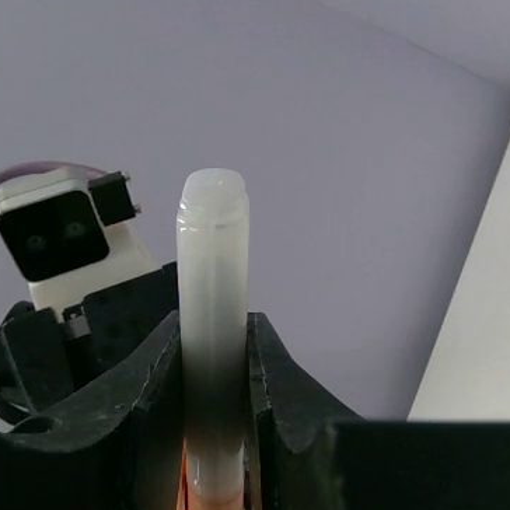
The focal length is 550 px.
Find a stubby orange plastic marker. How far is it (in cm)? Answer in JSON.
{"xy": [213, 216], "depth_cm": 10.5}
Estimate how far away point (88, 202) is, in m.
0.248
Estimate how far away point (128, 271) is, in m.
0.264
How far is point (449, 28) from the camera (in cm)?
85.3
